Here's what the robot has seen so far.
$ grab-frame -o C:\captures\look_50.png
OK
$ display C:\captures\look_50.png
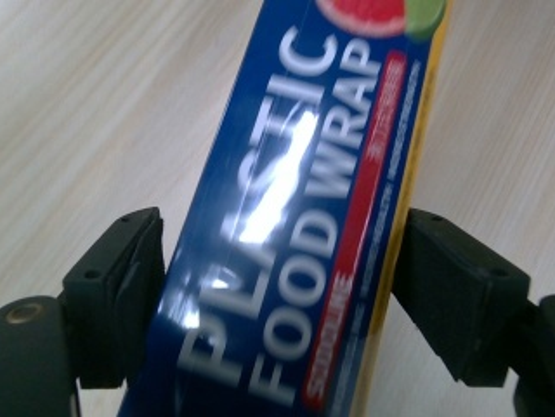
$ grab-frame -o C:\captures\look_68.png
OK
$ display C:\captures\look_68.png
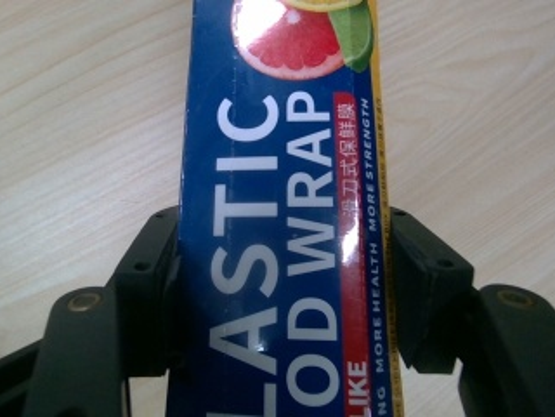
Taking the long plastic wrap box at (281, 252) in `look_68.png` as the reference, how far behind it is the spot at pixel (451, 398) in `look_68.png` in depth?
16.1 centimeters.
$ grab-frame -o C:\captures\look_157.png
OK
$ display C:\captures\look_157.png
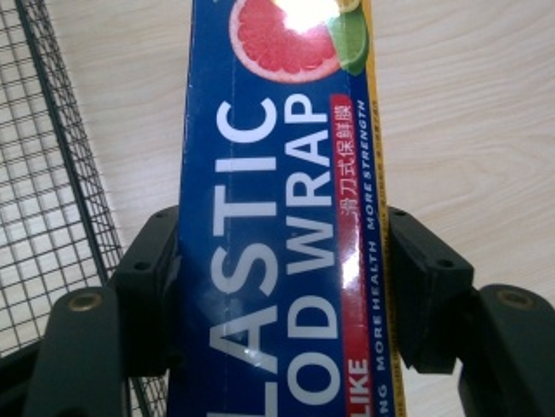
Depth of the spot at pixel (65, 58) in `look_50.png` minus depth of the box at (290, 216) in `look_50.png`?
6.2 centimeters.
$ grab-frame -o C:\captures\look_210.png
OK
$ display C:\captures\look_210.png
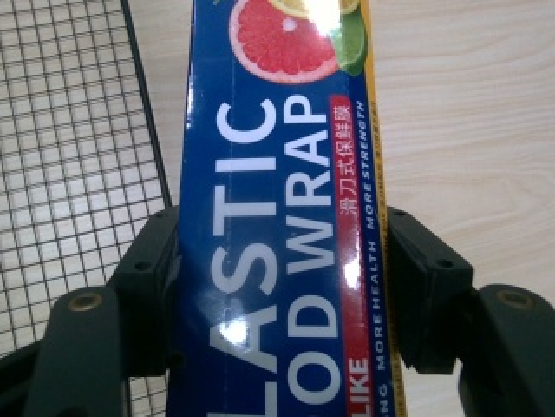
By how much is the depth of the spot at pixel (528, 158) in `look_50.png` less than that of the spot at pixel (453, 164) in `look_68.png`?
8.9 centimeters.
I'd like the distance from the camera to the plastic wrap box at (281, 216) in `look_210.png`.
8.5 centimeters.
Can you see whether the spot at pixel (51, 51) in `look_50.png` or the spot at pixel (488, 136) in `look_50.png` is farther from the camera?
The spot at pixel (488, 136) in `look_50.png`.
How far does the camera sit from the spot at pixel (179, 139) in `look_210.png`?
26.7 centimeters.
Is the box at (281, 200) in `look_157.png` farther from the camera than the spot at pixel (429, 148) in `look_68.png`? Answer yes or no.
No.
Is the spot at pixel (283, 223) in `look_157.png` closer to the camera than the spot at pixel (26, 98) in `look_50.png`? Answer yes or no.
Yes.
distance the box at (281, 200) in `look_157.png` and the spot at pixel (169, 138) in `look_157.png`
19.4 centimeters.
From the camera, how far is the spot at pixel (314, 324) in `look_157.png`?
7.9 centimeters.
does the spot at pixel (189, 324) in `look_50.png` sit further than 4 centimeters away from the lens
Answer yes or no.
Yes.
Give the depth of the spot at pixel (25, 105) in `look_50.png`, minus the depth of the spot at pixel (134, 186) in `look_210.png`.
-12.6 centimeters.
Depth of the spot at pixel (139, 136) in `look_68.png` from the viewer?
20.7 centimeters.
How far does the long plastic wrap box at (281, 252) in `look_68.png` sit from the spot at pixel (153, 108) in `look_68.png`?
16.0 centimeters.
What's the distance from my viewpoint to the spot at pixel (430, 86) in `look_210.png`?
31.4 centimeters.
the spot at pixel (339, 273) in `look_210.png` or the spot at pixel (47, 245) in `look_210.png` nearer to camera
The spot at pixel (339, 273) in `look_210.png`.
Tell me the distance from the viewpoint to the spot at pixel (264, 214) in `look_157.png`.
8.6 centimeters.
